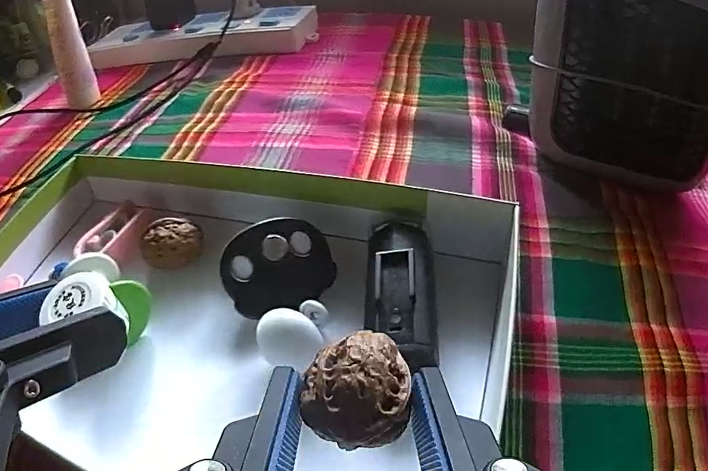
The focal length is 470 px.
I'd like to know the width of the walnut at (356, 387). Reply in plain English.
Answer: Edge to edge, the walnut at (356, 387) spans 2.6 cm.
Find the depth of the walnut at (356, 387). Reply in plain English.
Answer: In camera coordinates, the walnut at (356, 387) has a depth of 10.4 cm.
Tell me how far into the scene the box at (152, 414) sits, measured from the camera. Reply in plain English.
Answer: The distance between the lens and the box at (152, 414) is 16.3 cm.
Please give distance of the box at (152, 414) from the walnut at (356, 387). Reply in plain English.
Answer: The estimated distance from the walnut at (356, 387) to the box at (152, 414) is 10.1 cm.
